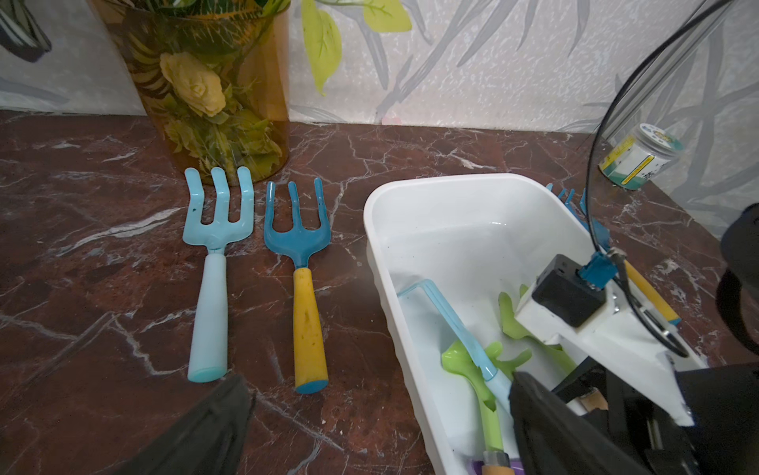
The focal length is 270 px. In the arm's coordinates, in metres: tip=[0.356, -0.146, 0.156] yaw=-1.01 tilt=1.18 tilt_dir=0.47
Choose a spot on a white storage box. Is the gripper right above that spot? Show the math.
White storage box: at (436, 180)
Spot straight below the gripper: (338, 434)
Gap right in the image ≈ 0.080 m
Gap up in the image ≈ 0.212 m
Image right, in the arm's axes = (cos(yaw), sin(yaw)) = (cos(-1.01), sin(-1.01)) = (0.532, -0.847)
Image up, in the arm's axes = (-sin(yaw), cos(yaw)) = (0.847, 0.532)
Move = gap right × image right + gap up × image up = 0.080 × (0.532, -0.847) + 0.212 × (0.847, 0.532) = (0.222, 0.045) m
Target = tip + move = (0.356, -0.146) + (0.222, 0.045) = (0.578, -0.101) m
Distance to move = √(0.222² + 0.045²) = 0.227 m
Lined up (within 0.02 m)? 0.227 ≥ 0.02, so no
